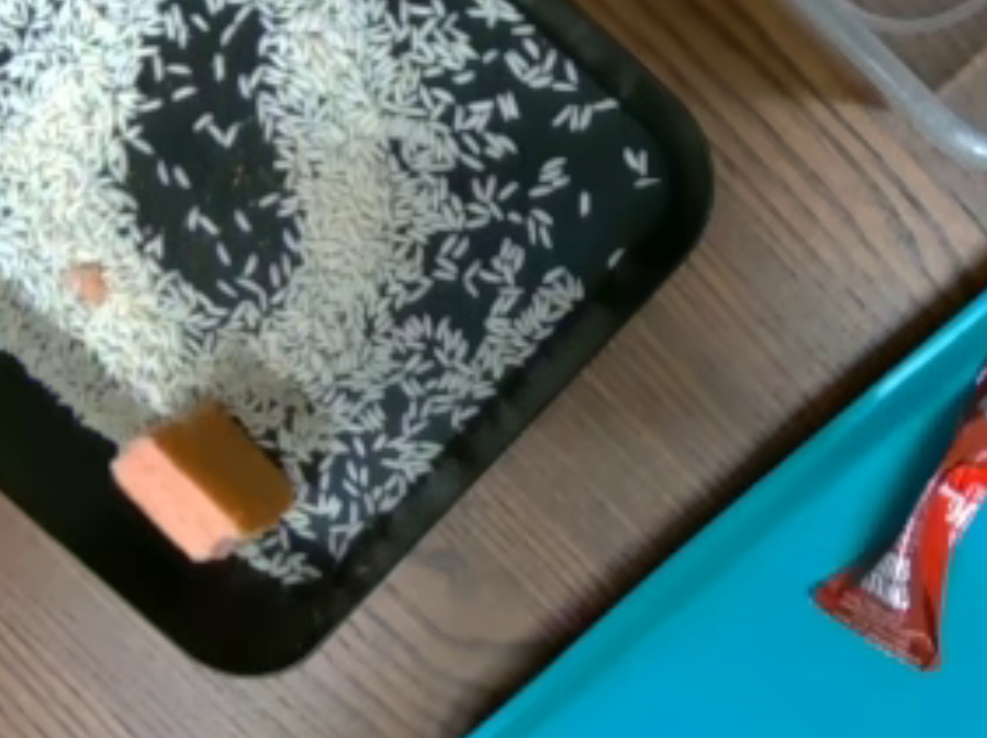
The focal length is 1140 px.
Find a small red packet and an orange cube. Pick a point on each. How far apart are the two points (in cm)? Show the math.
Small red packet: at (883, 603), depth ≈ 29.1 cm
Orange cube: at (197, 473), depth ≈ 28.9 cm
Offset in the image plane ≈ 17.8 cm
Depth offset = 29.1 - 28.9 = 0.2 cm
Distance = √(offset in the image plane² + depth offset²) = √(17.8² + 0.2²) = 17.8 cm
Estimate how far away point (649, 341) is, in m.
0.306
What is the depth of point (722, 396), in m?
0.307
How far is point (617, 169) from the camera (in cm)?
29.4
